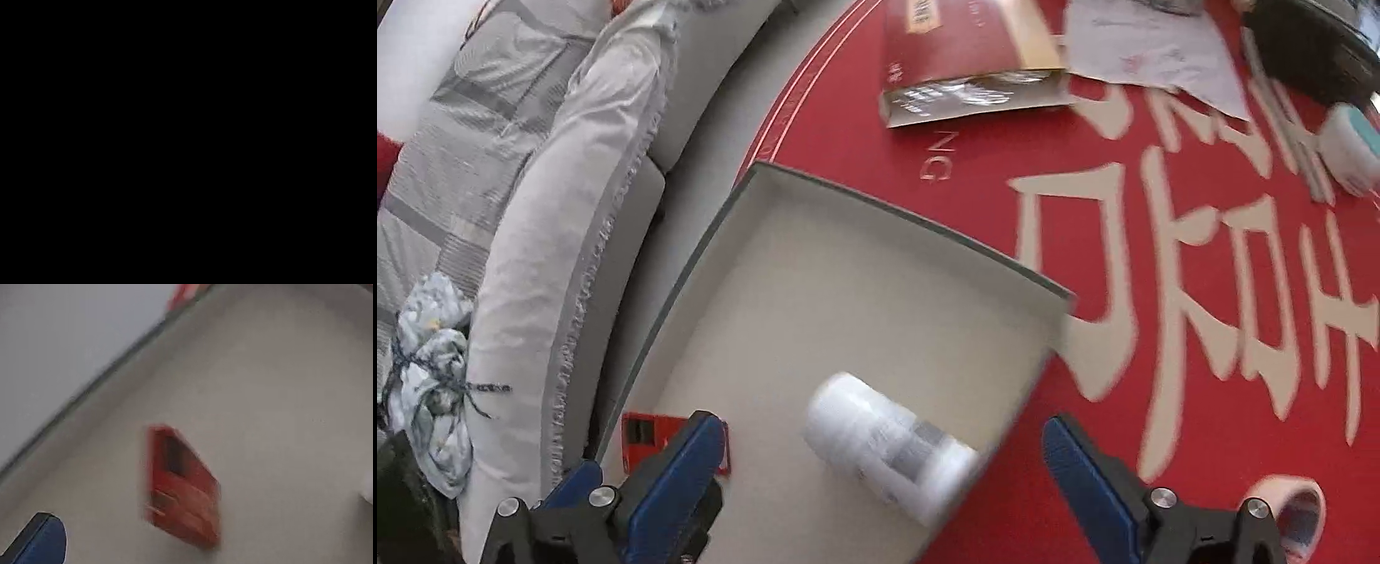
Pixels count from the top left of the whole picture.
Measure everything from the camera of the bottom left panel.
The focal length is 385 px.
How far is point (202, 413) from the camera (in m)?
0.211
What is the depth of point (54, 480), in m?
0.185
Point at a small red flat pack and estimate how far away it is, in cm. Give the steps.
Location: (183, 487)
Edges: (183, 437), (183, 541)
Apparent span = 541 − 437 = 104 px
Physical span ≈ 4.0 cm
Depth = focal length × physical span ÷ apparent span = 385 × 4.0 ÷ 104 = 14.8 cm
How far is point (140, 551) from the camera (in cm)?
17.3
